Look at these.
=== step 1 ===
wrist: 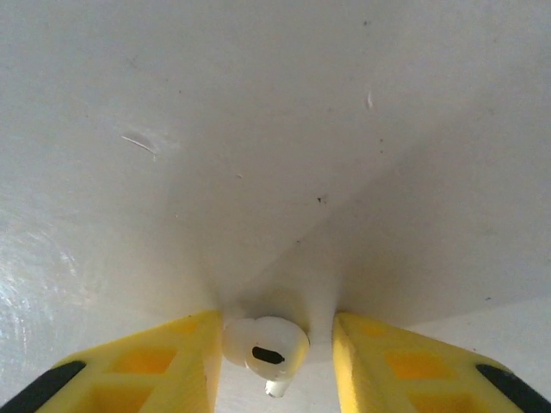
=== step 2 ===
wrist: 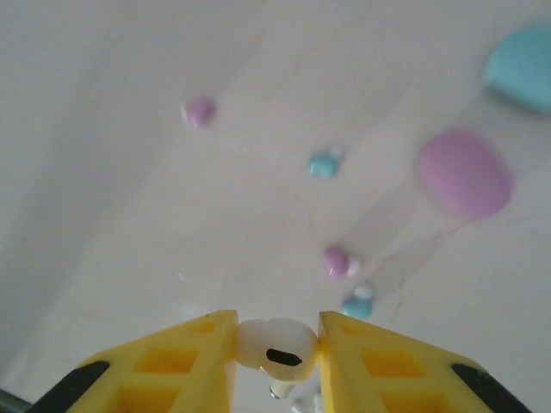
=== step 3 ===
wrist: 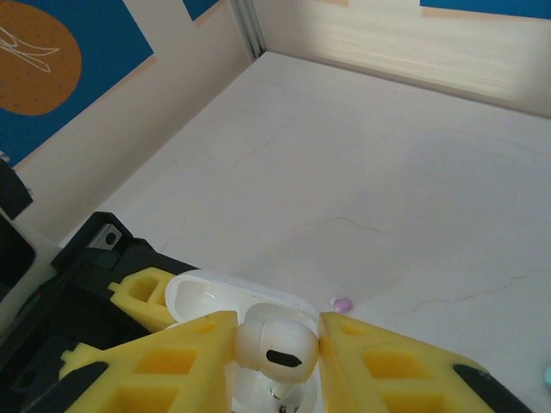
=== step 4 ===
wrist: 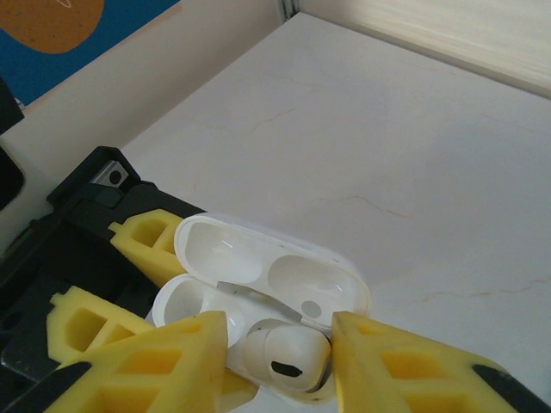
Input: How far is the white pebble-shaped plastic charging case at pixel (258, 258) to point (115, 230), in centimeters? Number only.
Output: 5.5
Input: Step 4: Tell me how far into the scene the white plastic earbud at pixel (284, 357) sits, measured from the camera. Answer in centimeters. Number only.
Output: 8.3
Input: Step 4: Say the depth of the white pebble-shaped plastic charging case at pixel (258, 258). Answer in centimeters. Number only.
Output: 9.5
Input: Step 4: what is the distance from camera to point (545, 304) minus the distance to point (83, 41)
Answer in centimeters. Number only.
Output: -19.3
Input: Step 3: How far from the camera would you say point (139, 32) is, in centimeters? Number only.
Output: 62.0
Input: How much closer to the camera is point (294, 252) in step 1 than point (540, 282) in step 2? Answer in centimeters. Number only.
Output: 13.8
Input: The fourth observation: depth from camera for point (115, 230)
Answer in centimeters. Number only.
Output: 11.6
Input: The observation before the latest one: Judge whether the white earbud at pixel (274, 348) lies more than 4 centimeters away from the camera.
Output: yes
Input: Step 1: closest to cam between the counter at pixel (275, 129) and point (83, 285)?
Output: counter at pixel (275, 129)
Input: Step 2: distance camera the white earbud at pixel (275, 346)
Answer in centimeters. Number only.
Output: 8.0
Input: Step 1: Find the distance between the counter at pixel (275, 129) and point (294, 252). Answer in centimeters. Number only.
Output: 3.0
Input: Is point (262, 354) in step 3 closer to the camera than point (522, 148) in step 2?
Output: yes
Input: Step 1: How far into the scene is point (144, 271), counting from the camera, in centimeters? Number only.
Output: 8.7
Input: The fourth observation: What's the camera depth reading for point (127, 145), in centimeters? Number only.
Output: 63.2
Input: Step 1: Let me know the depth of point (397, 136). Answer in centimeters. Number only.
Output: 6.2
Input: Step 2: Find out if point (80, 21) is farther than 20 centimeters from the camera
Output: yes
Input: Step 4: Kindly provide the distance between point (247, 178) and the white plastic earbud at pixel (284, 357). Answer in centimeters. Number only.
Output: 45.4
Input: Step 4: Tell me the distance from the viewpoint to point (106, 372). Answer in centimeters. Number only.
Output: 6.0
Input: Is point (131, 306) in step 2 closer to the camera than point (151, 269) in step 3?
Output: no
